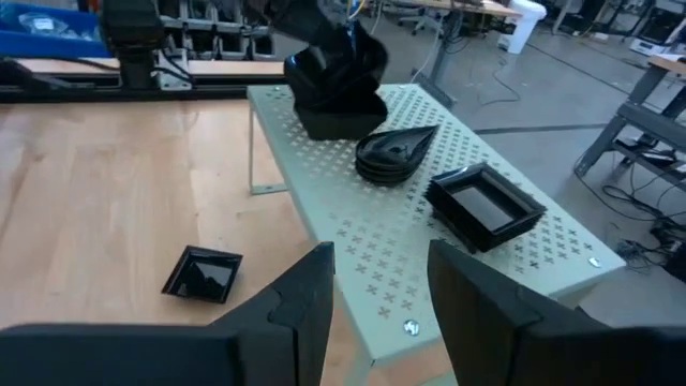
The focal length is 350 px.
If air were blown at the square plate at <485, 205> from the outside inward toward the photo's middle, which way would the square plate at <485, 205> be pushed, right or left?
Left

On which side should I place a label so it stays clear of the square plate at <485, 205>, left or right?
Left

